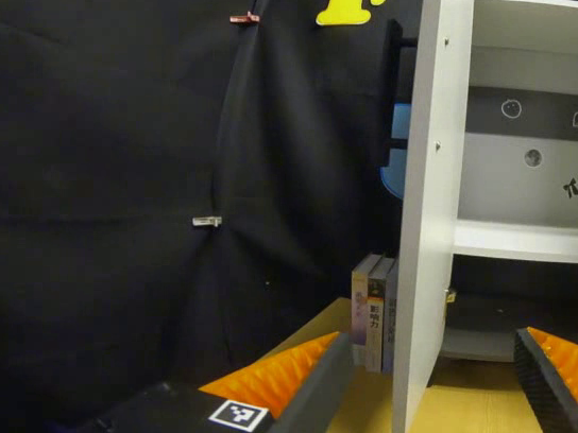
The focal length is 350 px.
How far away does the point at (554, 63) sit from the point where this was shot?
50.0 cm
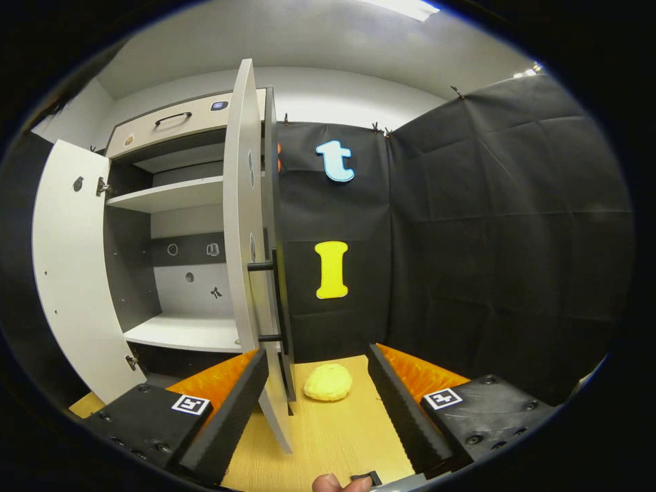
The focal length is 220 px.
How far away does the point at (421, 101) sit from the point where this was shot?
157.5 cm
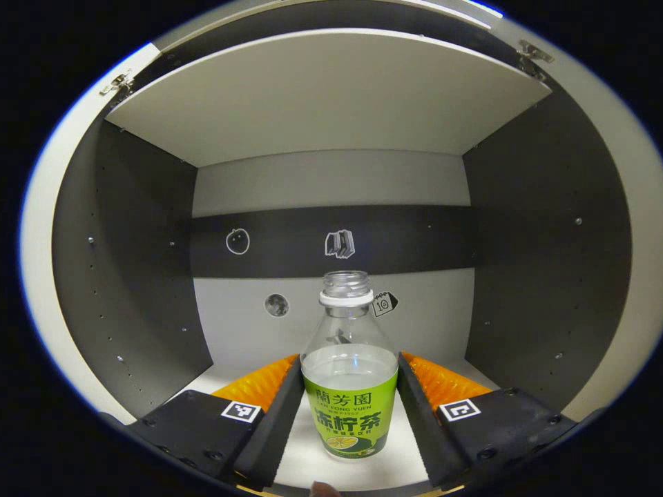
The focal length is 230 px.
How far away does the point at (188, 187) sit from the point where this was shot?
32.8 cm
